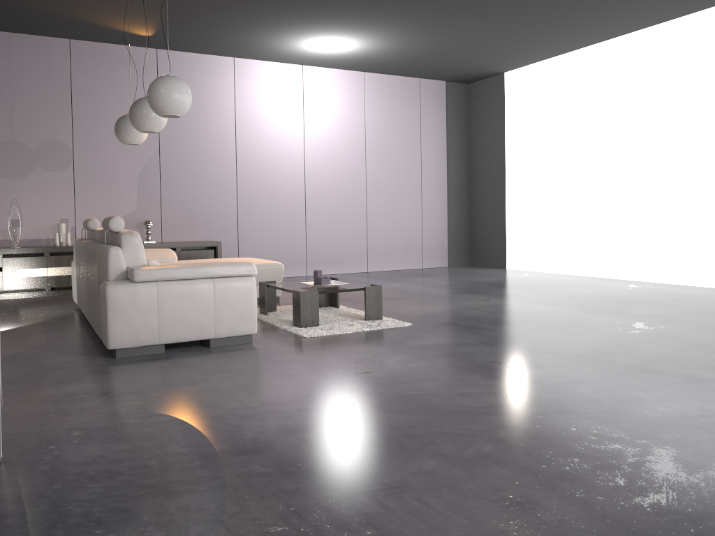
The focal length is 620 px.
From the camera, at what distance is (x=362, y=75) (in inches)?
363

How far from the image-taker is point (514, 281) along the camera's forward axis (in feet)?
25.1

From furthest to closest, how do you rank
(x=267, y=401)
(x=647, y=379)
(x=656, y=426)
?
1. (x=647, y=379)
2. (x=267, y=401)
3. (x=656, y=426)

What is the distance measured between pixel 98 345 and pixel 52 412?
1.51 meters

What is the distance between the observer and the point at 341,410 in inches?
103

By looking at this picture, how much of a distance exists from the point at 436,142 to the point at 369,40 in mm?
2713

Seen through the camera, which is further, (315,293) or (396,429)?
(315,293)

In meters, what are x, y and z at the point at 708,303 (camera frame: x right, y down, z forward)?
(3.15, 0.59, 5.55)

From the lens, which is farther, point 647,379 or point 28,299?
point 28,299

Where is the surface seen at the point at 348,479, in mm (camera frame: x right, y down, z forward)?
(-29, 755, 1925)

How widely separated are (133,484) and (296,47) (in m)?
6.72

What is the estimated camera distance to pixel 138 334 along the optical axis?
372 centimetres

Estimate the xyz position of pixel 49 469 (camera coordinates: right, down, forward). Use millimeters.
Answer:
(-1020, 768, 2046)

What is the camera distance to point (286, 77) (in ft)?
28.4

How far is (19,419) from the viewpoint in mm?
2581

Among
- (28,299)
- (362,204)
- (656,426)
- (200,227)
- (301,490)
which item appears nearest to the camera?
(301,490)

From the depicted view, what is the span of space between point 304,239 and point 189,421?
20.8ft

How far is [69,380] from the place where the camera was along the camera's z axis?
3211 millimetres

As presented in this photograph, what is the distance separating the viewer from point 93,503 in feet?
5.88

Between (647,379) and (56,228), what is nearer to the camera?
(647,379)

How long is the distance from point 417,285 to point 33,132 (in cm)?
483

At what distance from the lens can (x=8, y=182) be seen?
23.2 feet

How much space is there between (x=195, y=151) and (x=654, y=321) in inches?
228
